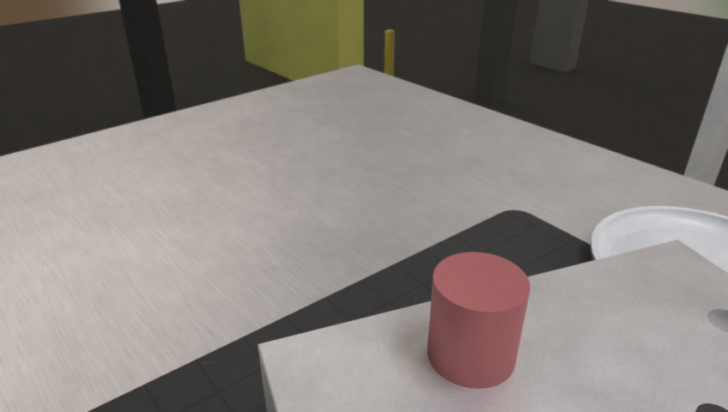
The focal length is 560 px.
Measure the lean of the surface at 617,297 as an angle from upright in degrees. 90°
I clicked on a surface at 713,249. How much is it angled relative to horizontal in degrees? 0°
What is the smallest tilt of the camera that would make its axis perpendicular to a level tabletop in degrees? 59°
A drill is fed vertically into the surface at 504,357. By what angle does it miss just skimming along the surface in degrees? 0°
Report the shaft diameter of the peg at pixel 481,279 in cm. 3.0 centimetres
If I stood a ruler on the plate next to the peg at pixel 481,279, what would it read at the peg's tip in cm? 3.2 centimetres
